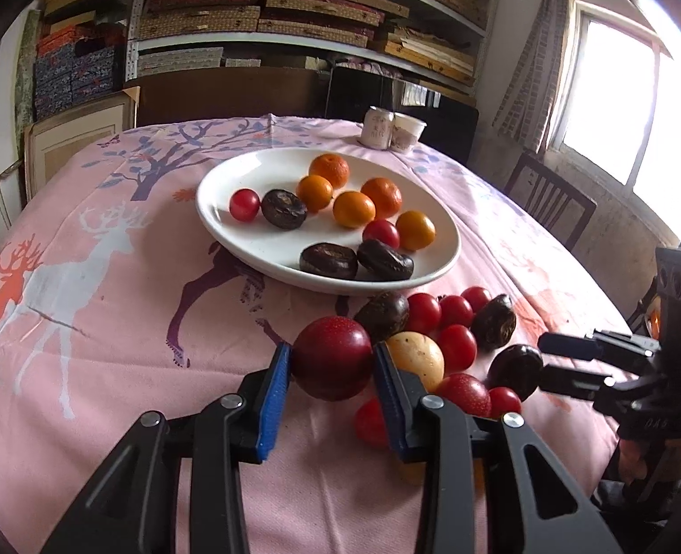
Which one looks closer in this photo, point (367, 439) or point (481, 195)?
point (367, 439)

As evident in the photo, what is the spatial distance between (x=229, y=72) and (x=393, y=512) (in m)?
1.368

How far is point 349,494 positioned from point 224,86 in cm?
133.4

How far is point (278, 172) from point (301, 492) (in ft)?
1.039

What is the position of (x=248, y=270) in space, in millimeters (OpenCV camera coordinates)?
(-70, -5, 201)

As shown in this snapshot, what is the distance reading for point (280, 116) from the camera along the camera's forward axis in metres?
1.090

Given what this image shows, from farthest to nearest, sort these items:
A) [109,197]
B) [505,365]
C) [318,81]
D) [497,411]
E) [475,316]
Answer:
1. [318,81]
2. [109,197]
3. [475,316]
4. [505,365]
5. [497,411]

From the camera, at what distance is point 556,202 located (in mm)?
737

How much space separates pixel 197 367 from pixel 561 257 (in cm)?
51.8

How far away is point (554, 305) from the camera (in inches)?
10.14

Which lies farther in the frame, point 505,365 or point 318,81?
point 318,81

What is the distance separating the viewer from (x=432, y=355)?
0.467ft

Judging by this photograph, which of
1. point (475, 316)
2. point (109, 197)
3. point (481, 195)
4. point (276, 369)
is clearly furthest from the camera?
point (481, 195)

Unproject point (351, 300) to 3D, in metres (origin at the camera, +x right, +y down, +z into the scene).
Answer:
(0.008, 0.017, 0.203)

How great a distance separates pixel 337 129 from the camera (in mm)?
612

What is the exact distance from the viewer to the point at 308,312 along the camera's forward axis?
7.32 inches

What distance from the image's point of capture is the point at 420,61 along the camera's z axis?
108.1 centimetres

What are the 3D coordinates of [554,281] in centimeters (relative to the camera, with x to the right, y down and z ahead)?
(30.5, 0.4, 30.3)

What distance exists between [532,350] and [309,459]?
15.8 centimetres

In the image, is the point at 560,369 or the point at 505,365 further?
the point at 505,365

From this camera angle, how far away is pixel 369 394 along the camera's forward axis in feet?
0.487

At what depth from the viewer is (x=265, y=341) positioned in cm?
16.2

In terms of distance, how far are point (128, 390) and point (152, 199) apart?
0.741 ft
